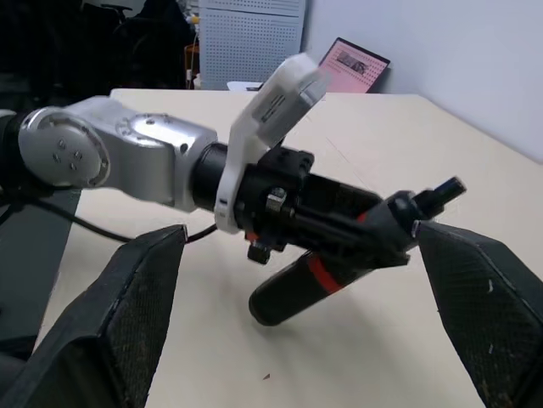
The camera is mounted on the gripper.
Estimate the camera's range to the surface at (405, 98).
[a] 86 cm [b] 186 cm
a
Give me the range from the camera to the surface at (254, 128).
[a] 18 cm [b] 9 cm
a
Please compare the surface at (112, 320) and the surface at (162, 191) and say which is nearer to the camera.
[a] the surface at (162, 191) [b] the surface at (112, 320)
b
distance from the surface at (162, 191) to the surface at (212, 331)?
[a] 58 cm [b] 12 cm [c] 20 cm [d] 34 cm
b
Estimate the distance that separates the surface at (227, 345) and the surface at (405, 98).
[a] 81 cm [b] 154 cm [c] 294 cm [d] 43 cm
a
